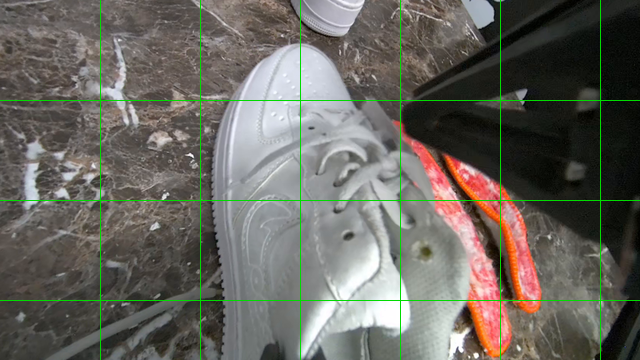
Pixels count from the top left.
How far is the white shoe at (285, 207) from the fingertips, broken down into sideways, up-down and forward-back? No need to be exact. 0 cm left / 3 cm up / 4 cm forward
